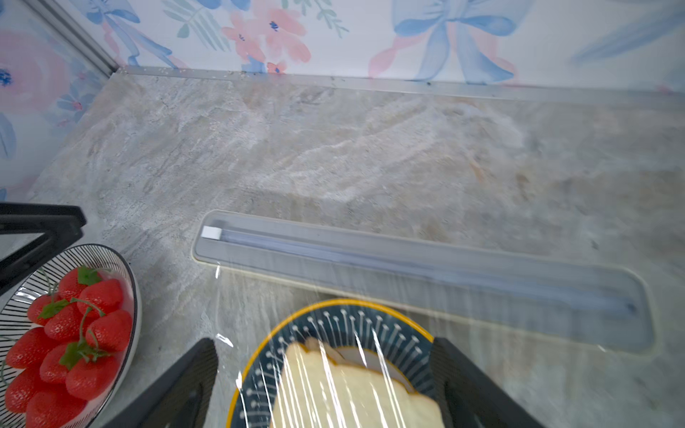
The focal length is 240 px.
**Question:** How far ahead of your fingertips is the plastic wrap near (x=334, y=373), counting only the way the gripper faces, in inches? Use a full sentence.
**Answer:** Ignoring sideways offset, the plastic wrap near (x=334, y=373) is ahead of the fingertips along the approach axis by 2 inches.

